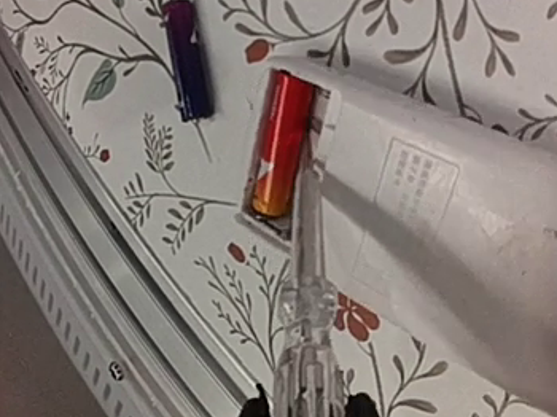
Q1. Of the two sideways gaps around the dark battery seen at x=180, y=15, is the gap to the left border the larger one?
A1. No

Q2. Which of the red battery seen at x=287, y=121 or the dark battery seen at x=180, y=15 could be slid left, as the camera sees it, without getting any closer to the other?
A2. The dark battery

